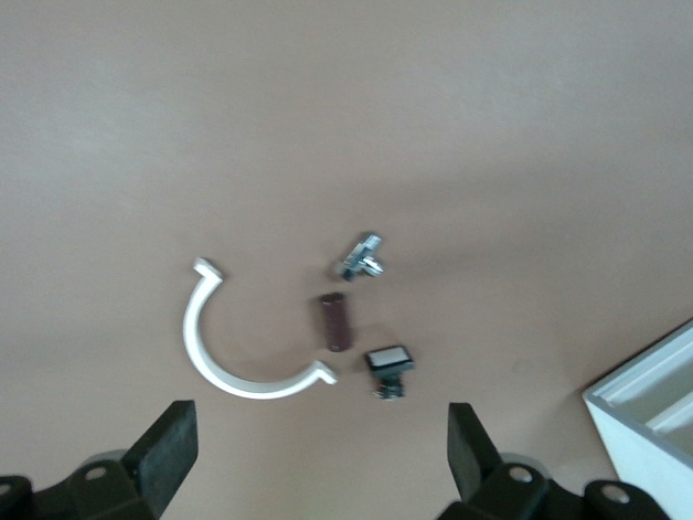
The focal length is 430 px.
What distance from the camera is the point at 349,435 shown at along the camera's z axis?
528 mm

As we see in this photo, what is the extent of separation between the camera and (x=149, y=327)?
45.4cm

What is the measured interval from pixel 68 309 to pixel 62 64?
0.769ft

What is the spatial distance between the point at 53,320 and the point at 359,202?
13.34 inches

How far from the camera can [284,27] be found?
41.6 centimetres

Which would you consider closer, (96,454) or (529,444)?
(96,454)

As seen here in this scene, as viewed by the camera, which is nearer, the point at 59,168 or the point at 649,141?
the point at 59,168

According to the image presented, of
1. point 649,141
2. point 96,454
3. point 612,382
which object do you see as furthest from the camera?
point 612,382

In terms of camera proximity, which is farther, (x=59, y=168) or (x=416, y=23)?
(x=416, y=23)

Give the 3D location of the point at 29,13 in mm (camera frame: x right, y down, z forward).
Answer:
(-277, -215, 377)

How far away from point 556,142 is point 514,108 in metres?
0.068

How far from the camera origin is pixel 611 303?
559 mm

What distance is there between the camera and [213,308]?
46.2 cm

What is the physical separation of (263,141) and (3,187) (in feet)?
0.805

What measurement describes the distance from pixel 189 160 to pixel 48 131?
0.127 metres

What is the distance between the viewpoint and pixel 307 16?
1.371ft

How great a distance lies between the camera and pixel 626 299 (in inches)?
22.14

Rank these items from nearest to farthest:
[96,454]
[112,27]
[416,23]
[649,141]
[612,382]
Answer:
[112,27], [416,23], [96,454], [649,141], [612,382]

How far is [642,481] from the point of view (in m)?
0.539

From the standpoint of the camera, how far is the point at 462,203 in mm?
489

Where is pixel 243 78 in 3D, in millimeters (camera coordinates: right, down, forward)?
(-101, -177, 419)

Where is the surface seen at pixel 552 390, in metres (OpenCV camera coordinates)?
(0.279, 0.176, 0.571)

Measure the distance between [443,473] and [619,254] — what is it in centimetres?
36.8
